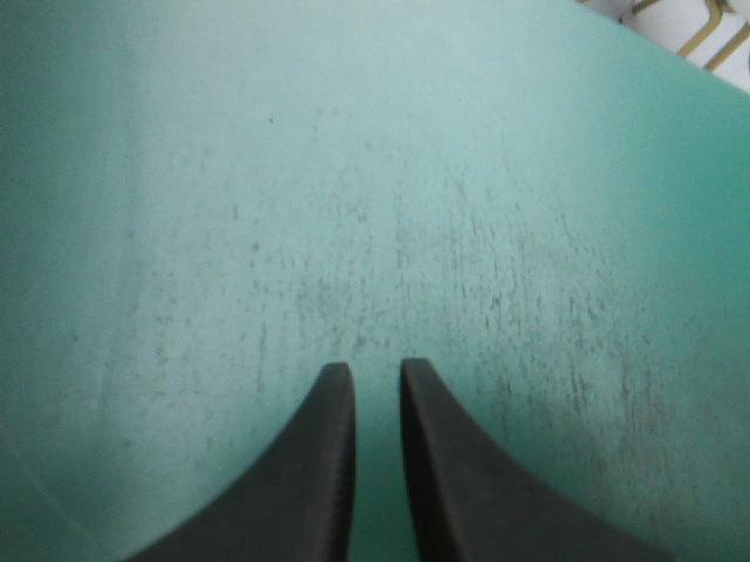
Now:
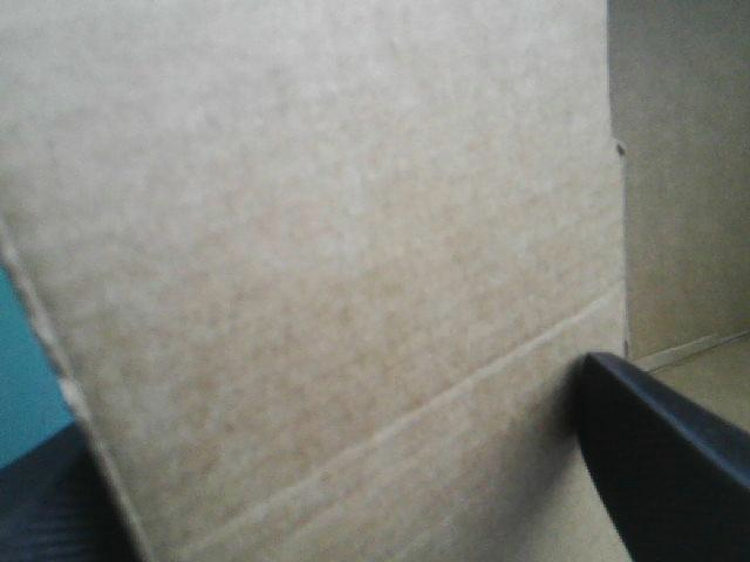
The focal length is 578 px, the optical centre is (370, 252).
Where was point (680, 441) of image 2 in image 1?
on the gripper
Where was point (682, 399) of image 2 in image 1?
on the gripper
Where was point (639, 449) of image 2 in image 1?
on the gripper
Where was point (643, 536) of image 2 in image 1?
on the gripper
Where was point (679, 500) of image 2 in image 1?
on the gripper
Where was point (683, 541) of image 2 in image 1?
on the gripper
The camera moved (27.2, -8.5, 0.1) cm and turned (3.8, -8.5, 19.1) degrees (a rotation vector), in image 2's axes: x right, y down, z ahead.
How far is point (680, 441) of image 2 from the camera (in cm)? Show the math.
In image 1: it moves with the camera, so can't triangulate
Depth ≈ 8.5 cm
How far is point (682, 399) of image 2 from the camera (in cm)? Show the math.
In image 1: it moves with the camera, so can't triangulate
Depth ≈ 9.5 cm
